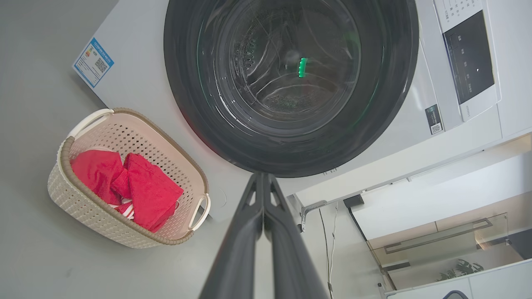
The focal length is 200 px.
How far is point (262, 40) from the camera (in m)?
0.421
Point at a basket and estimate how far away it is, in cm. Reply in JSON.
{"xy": [117, 130], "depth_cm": 42.6}
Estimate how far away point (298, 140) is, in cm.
45.6
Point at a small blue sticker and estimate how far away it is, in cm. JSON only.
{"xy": [94, 62], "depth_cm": 45.4}
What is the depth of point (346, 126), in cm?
42.5
